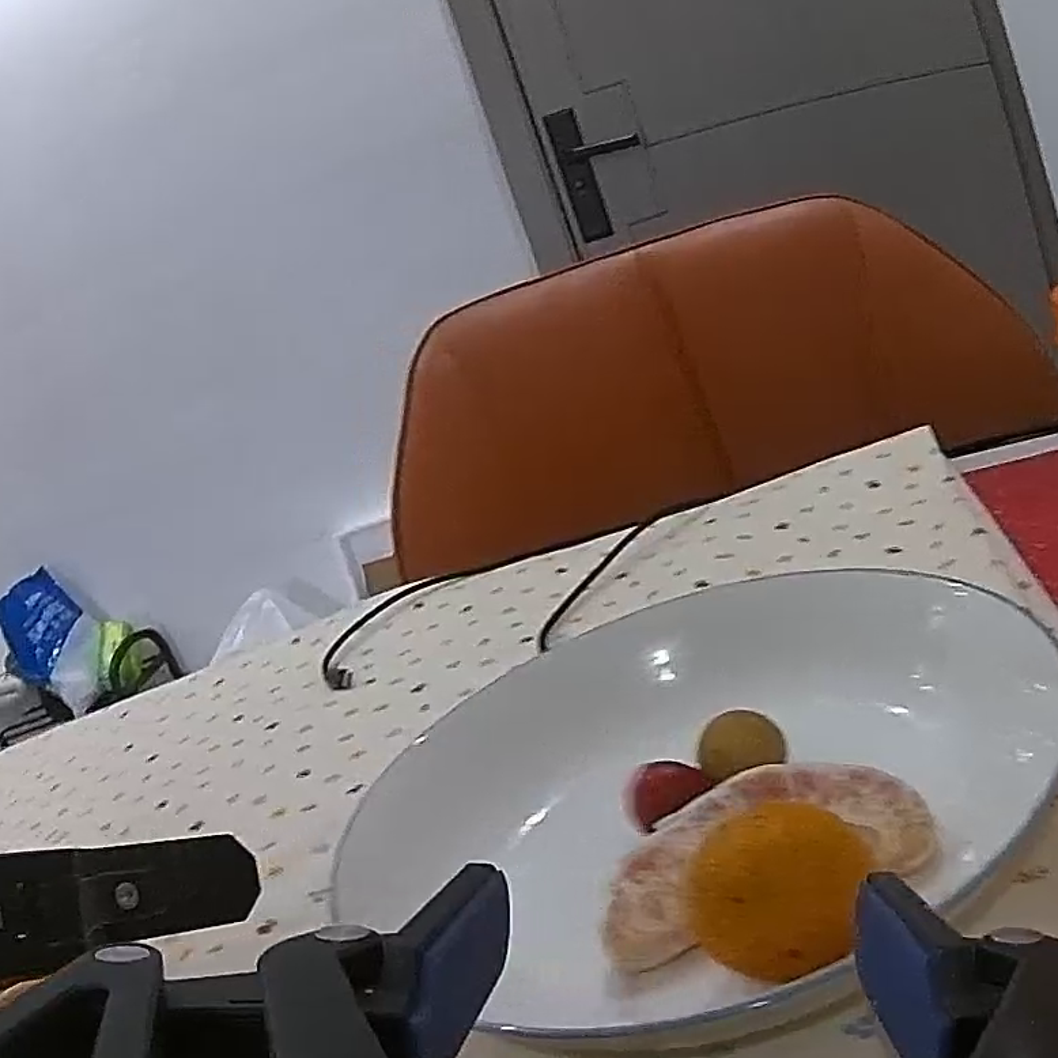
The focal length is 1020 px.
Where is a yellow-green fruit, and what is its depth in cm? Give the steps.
Location: (741, 737)
Edge pixels: (696, 757), (779, 728)
Apparent size = √((779 - 696)² + (757 - 728)²) = 88 px
Real size ≈ 2.5 cm
Distance = focal length × real size / apparent size = 1020 × 2.5 / 88 = 29.0 cm
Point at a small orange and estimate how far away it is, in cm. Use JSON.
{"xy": [771, 885], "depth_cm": 20.5}
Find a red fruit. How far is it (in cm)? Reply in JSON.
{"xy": [658, 788], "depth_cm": 28.2}
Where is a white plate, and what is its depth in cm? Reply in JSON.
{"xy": [937, 683], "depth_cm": 29.3}
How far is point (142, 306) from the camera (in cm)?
165.0
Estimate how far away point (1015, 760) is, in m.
0.239
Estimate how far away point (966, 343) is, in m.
0.667
